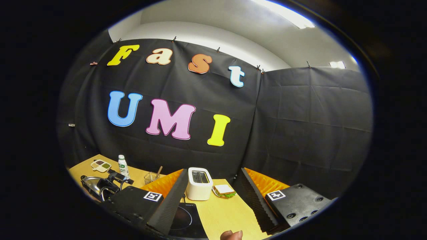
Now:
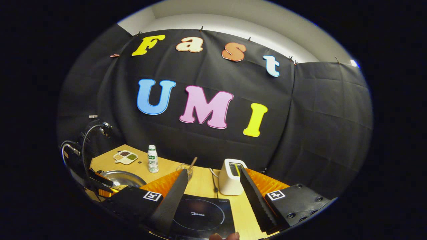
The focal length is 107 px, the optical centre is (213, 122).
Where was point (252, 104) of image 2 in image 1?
[214, 116]
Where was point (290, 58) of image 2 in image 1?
[257, 67]
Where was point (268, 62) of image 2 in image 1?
[233, 72]
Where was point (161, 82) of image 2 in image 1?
[129, 95]
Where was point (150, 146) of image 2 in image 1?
[119, 156]
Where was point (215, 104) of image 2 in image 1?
[178, 117]
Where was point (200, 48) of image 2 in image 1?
[168, 61]
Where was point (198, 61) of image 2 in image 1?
[165, 74]
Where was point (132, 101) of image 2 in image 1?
[104, 112]
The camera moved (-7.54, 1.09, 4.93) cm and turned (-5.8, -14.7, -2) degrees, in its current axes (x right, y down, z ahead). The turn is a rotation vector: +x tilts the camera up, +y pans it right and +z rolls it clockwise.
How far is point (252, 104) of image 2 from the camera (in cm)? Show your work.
Match in image 1: (214, 116)
Lens distortion: small
With the camera's turn undone = (214, 116) rotated by (5.8, 14.7, 2) degrees = (243, 105)
Disparity in x = 243 - 252 = -9 px, too small to triangulate
Estimated depth ≈ 84.1 cm
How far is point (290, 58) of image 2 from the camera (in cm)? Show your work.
Match in image 1: (257, 67)
Lens distortion: too large to triangulate
Estimated depth ≈ 86.7 cm
